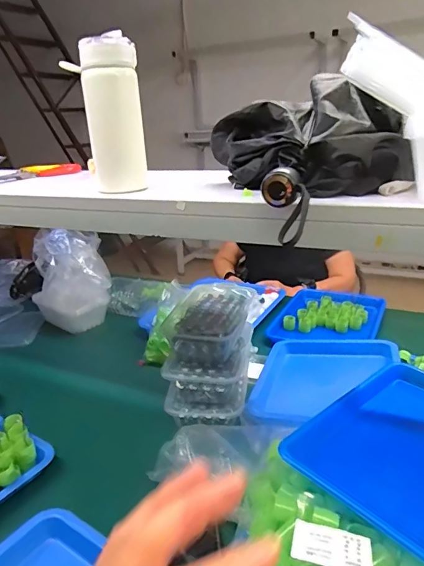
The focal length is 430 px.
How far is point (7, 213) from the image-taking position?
0.68m

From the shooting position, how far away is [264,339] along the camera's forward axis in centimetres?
108.1

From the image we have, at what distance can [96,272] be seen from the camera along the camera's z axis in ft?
3.82

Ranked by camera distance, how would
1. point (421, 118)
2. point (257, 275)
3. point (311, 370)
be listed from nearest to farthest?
point (421, 118), point (311, 370), point (257, 275)

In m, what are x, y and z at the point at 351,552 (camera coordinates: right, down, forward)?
(0.146, 0.282, 0.447)

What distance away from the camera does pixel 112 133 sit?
0.56 metres

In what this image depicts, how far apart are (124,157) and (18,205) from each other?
0.659 feet

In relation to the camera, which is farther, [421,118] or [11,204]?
[11,204]

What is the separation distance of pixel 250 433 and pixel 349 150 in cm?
49.1

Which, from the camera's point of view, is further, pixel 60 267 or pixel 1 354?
pixel 60 267

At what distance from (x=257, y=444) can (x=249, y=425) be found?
0.03m

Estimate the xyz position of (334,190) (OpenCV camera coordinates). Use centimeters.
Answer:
(13.5, -10.2, 47.0)

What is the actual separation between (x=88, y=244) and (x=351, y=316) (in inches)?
29.54

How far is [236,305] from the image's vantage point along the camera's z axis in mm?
830

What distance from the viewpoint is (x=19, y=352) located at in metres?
1.04

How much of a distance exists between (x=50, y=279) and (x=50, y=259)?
6.4 centimetres

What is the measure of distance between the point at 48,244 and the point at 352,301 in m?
0.84

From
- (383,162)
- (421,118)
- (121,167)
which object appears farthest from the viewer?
(121,167)

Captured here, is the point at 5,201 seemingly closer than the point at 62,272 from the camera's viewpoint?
Yes

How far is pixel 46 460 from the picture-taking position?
68.7 cm

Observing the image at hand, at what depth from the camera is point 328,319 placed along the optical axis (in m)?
1.11

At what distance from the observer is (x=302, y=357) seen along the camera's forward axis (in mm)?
964

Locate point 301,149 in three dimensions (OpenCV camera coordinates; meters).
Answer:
(0.100, -0.148, 0.475)
